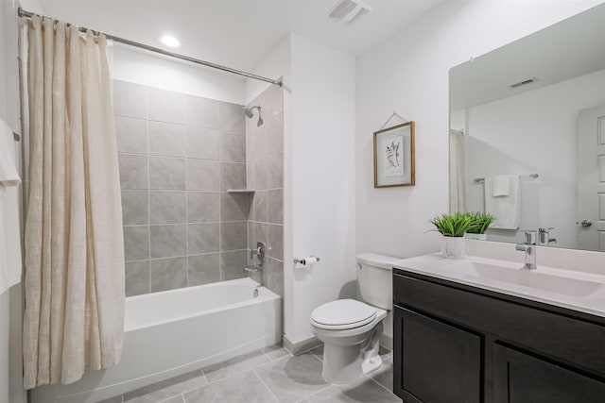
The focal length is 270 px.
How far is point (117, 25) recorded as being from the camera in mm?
2002

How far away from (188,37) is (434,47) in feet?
6.15

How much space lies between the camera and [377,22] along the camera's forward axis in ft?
6.40

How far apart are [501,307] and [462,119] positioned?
46.2 inches

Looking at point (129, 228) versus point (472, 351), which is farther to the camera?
point (129, 228)

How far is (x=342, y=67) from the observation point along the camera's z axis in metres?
2.37

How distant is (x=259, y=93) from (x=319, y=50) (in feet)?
2.34

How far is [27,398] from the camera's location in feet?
4.94

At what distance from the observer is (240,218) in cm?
286

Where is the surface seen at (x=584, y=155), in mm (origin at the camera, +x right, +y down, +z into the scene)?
(1332, -219, 1251)

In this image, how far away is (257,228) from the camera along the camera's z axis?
105 inches

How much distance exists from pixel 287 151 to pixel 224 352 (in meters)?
1.64

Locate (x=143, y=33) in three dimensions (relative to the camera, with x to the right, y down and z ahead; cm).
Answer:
(-126, -133, 209)

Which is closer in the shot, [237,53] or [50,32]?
[50,32]

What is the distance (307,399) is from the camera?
1614mm

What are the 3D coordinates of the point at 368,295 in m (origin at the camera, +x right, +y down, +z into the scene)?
(0.50, 0.73, 2.04)

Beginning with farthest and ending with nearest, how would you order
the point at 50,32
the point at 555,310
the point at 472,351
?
the point at 50,32 → the point at 472,351 → the point at 555,310

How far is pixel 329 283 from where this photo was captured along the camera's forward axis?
231cm

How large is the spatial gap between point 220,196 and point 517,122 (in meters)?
2.44

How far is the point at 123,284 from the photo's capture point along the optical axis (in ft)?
5.36

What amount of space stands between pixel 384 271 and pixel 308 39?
1.92 meters

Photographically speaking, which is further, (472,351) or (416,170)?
(416,170)

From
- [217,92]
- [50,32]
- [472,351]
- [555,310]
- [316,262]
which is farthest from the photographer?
[217,92]
